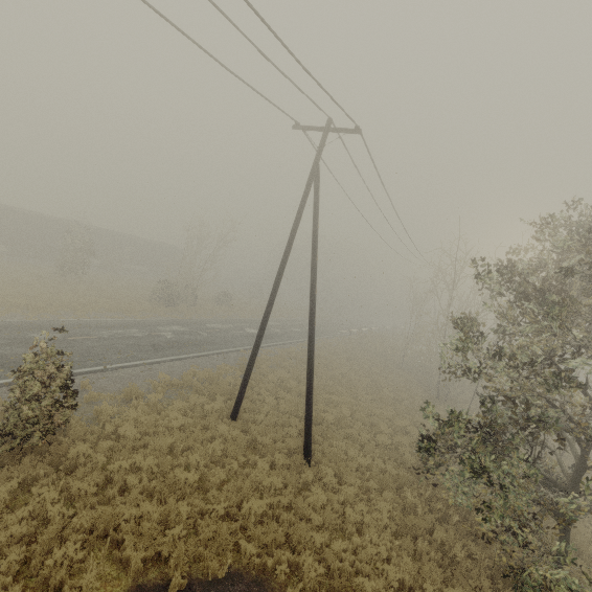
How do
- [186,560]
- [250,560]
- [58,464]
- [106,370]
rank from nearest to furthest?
[186,560] → [250,560] → [58,464] → [106,370]

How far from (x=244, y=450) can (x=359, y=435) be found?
6.39m

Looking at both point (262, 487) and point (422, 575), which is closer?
point (422, 575)

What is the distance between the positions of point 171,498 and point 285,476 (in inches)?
161

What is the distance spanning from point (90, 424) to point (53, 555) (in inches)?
217

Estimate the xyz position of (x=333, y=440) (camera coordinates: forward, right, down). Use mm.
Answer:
(14058, 1553, 6081)

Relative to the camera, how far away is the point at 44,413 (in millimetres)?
8695

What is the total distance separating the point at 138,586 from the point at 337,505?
18.2 ft

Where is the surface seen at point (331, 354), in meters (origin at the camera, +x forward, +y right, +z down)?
(30.33, 3.17, 5.30)

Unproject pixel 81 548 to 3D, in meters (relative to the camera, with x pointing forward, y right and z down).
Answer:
(6.57, -4.21, 4.96)

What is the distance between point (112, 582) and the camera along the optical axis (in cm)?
649

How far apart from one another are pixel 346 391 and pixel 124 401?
42.3 feet

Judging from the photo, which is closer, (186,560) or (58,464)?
(186,560)

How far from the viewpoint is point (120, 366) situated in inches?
619

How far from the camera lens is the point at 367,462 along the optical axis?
12810 millimetres

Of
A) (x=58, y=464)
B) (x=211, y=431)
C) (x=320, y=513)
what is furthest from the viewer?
(x=211, y=431)

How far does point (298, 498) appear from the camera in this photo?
9562 millimetres

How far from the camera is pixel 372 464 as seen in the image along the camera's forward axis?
512 inches

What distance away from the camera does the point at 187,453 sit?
35.2 ft

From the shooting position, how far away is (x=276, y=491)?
10498mm

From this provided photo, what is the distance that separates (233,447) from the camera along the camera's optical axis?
11.2 metres

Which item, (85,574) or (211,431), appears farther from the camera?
(211,431)
